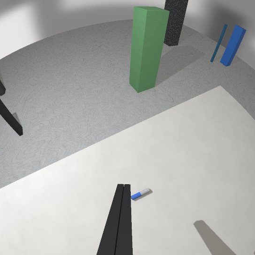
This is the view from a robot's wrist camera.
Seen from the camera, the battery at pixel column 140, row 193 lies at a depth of 29 cm.
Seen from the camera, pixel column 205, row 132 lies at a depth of 40 cm.
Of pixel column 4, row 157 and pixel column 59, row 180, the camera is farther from pixel column 4, row 157.
